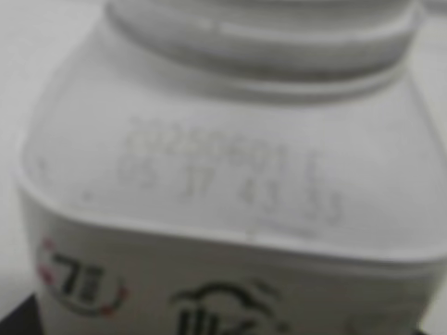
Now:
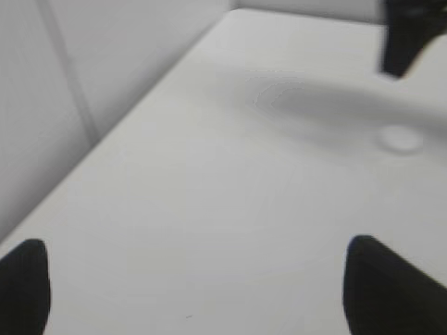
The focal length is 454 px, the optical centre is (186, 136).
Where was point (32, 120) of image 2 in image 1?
out of view
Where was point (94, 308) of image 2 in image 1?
out of view
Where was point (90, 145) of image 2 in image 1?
out of view
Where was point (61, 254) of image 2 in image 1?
out of view
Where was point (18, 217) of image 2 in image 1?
out of view
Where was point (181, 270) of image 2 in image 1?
out of view
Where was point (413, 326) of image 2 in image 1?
on the gripper
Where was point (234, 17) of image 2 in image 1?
out of view
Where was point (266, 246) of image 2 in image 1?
out of view
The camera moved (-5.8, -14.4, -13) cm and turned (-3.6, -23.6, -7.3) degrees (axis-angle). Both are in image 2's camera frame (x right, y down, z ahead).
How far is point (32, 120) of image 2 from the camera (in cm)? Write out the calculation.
In image 1: out of view, so can't triangulate
Depth by eye ≈ 47.6 cm
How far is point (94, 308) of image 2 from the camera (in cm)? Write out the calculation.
In image 1: out of view, so can't triangulate
Depth by eye ≈ 36.1 cm
